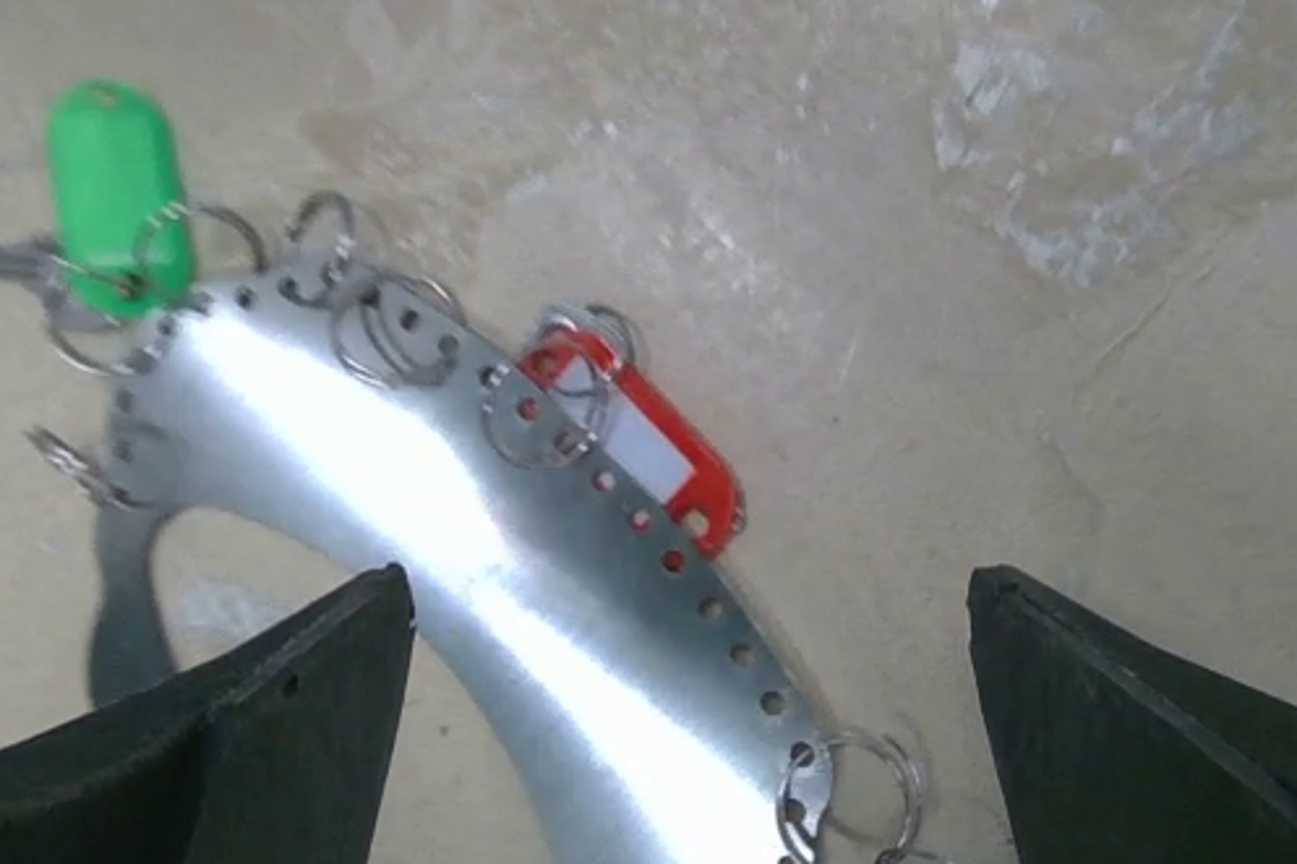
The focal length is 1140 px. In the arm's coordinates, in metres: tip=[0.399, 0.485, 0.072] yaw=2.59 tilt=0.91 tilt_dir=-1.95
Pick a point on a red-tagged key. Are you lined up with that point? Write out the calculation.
Red-tagged key: at (648, 450)
Where the gripper would land if it went straight down: (759, 530)
Offset right in the image ≈ -0.020 m
Offset up in the image ≈ 0.015 m
Image right, in the arm's axes = (cos(yaw), sin(yaw)) = (cos(2.59), sin(2.59)) = (-0.852, 0.524)
Image up, in the arm's axes = (-sin(yaw), cos(yaw)) = (-0.524, -0.852)
Move = offset right × image right + offset up × image up = -0.020 × (-0.852, 0.524) + 0.015 × (-0.524, -0.852) = (0.009, -0.023) m
Target = tip + move = (0.399, 0.485) + (0.009, -0.023) = (0.408, 0.462) m
Distance to move = √(0.009² + (-0.023)²) = 0.025 m
Lined up (within 0.02 m)? 0.025 ≥ 0.02, so no
